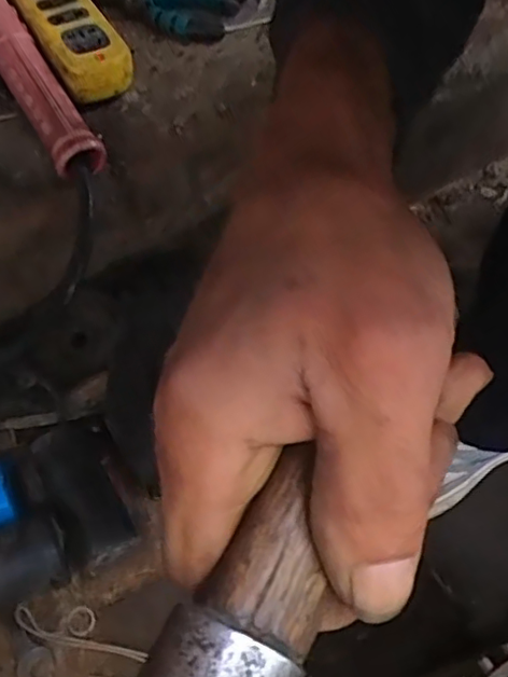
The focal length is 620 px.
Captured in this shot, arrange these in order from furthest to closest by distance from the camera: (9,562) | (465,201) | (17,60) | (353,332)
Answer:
(465,201), (17,60), (9,562), (353,332)

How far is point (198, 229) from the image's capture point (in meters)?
0.533

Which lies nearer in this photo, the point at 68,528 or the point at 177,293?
the point at 68,528

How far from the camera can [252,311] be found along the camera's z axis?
14.4 centimetres

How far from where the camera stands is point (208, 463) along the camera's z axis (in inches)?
5.63

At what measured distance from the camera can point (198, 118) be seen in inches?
21.03

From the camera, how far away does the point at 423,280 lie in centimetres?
14.9

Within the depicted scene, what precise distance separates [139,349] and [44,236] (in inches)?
4.54

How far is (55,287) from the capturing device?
19.18 inches

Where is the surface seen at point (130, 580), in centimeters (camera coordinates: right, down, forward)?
(-9.4, 18.5, 45.7)

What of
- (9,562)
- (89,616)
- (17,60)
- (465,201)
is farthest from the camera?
(465,201)

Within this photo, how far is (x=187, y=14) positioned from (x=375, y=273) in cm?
52.3

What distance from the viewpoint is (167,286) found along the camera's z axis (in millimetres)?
519

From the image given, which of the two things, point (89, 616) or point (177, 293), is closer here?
point (89, 616)

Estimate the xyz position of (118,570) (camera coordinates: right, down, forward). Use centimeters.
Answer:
(-10.4, 17.9, 45.9)

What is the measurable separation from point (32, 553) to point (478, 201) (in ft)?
1.960

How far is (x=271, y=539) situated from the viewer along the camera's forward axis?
0.148m

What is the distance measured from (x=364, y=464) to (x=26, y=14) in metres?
0.550

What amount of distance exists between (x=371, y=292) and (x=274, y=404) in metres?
0.033

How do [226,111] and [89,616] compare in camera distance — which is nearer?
[89,616]

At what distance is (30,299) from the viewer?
48.0cm

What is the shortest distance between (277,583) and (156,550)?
35.5 centimetres

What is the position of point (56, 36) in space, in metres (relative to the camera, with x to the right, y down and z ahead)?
(-0.162, -0.245, 0.516)
